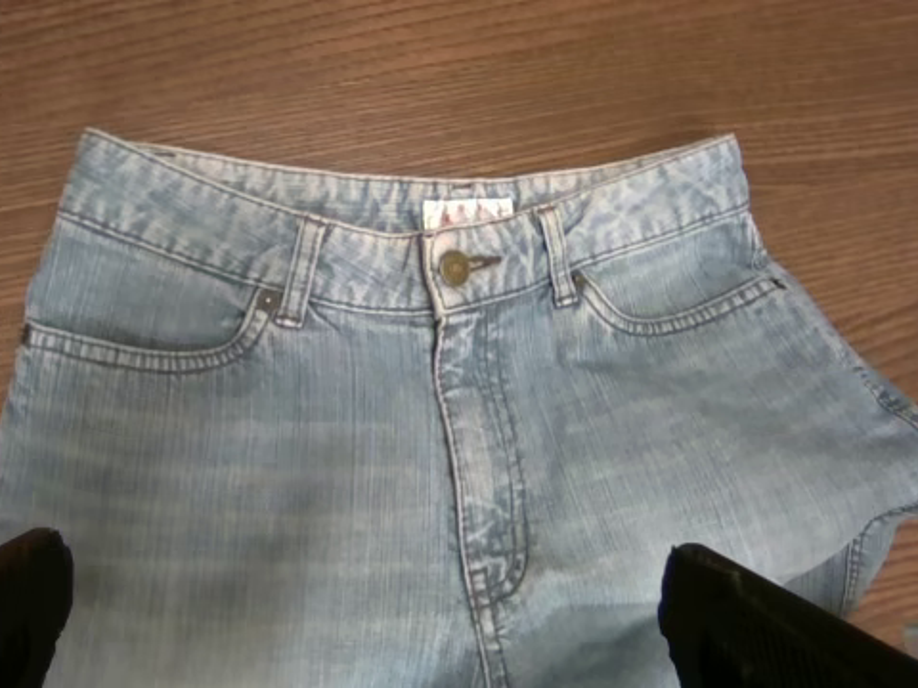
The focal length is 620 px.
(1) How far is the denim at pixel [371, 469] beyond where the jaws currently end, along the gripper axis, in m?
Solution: 0.18
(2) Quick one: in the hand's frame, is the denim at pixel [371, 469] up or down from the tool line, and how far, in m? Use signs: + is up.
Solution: -0.12
